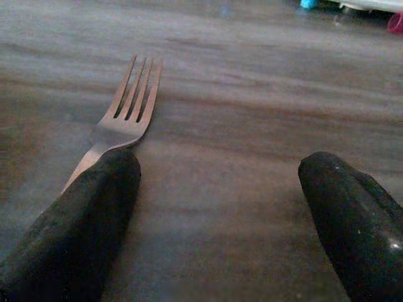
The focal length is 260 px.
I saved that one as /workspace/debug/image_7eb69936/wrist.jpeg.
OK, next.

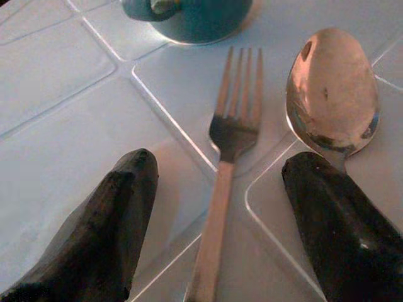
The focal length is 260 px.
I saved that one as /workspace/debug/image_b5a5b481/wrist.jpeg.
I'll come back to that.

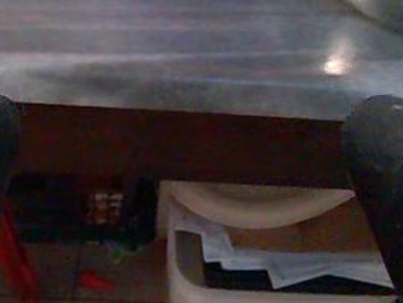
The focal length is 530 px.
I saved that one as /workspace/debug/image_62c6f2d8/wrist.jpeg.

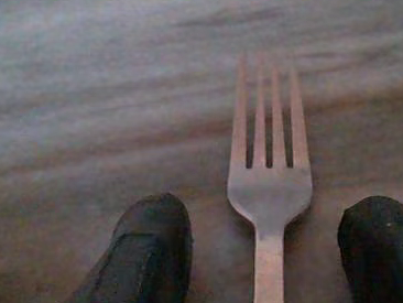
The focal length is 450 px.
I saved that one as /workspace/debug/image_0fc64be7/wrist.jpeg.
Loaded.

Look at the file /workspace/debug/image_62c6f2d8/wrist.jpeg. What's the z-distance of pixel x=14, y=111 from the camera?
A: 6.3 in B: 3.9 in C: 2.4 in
B

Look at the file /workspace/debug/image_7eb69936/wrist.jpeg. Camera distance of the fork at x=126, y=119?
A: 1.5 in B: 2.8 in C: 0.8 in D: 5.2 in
D

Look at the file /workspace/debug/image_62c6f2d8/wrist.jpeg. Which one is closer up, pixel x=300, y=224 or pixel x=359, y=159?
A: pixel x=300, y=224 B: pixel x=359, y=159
B

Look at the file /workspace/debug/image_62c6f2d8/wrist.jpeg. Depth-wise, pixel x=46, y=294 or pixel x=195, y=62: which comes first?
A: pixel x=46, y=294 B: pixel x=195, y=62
B

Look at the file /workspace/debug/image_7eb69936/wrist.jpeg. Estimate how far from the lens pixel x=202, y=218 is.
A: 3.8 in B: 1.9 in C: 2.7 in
A

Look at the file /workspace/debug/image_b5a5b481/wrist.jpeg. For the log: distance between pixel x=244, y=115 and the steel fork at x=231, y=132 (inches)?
0.5 in

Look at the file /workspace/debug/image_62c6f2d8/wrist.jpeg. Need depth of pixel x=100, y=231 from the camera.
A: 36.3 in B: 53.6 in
A

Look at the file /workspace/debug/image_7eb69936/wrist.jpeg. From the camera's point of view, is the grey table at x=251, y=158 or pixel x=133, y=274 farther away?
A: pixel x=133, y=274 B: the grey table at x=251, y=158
B

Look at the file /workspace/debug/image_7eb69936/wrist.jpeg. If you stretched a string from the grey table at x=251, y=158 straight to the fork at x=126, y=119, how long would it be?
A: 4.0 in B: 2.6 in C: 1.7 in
B

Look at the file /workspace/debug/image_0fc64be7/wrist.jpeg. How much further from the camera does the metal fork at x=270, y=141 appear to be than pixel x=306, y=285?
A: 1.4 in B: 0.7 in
A

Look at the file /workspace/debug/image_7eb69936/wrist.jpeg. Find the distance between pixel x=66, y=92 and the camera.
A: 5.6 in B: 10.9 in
A

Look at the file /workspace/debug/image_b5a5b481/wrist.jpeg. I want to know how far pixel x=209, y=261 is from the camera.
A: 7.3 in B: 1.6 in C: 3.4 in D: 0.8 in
C

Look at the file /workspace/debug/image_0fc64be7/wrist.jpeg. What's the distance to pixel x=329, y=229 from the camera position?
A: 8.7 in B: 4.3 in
B

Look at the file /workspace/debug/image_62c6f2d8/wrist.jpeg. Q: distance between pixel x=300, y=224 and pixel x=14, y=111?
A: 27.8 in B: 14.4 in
A

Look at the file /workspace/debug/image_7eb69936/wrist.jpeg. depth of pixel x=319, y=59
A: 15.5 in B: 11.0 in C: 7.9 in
C

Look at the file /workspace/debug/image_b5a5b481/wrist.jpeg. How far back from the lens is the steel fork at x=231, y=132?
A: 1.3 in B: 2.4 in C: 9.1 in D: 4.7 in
D

